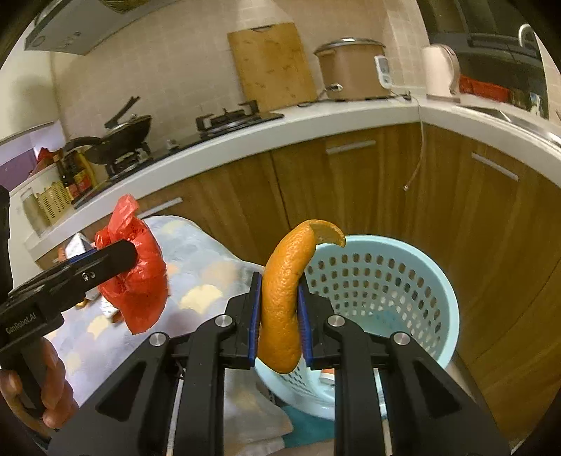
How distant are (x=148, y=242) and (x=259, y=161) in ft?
1.248

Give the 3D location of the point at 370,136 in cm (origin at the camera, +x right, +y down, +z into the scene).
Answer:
(23.2, -23.3, 48.2)

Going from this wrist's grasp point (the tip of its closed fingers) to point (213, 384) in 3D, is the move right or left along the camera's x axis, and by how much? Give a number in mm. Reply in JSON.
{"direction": "left", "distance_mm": 20}

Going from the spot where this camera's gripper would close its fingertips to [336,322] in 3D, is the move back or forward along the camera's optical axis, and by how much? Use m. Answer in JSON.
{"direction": "back", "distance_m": 0.053}

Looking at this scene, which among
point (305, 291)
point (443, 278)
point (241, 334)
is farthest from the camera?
point (443, 278)

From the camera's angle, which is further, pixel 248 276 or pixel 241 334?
pixel 248 276

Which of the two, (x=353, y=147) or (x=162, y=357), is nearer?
(x=162, y=357)

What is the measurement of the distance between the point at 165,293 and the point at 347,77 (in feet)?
2.520

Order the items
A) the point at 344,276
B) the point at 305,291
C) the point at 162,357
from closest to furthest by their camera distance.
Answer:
the point at 162,357 < the point at 305,291 < the point at 344,276

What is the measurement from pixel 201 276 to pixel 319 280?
199 millimetres

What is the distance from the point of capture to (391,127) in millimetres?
473

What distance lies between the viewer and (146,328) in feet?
0.386

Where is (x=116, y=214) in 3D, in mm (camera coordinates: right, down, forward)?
(-116, -10, 122)

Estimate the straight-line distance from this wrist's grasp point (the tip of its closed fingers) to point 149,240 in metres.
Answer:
0.095

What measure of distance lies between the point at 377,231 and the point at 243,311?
2.206ft

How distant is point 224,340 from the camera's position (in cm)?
7.0

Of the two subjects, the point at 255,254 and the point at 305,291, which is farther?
the point at 255,254

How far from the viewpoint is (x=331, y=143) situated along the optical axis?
477 millimetres

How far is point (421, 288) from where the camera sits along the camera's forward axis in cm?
26.0

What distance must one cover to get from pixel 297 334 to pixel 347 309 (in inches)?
13.86

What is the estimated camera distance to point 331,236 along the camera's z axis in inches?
5.62

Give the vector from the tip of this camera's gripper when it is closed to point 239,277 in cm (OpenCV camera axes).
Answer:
(-5.5, 2.9, 14.7)

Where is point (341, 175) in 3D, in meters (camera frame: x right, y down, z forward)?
(0.160, -0.136, 0.530)

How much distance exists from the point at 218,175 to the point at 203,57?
0.726m

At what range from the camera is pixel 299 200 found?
54.6 centimetres

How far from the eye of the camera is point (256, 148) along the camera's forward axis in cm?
44.2

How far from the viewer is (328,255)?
0.343m
